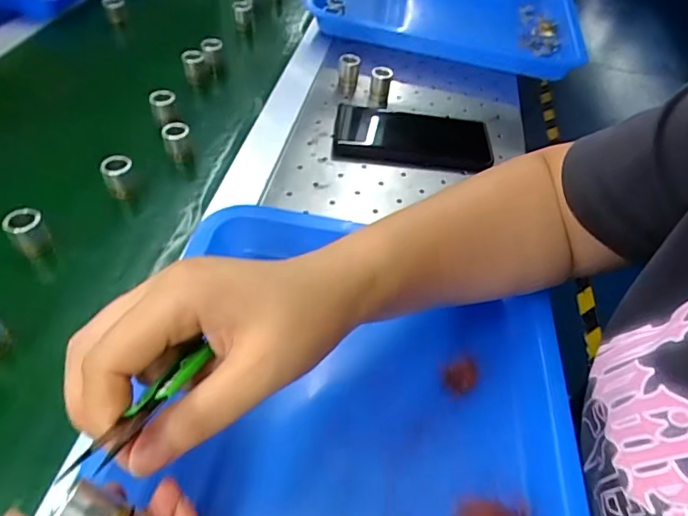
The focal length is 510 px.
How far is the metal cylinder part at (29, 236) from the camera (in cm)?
38.3
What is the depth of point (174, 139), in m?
0.47
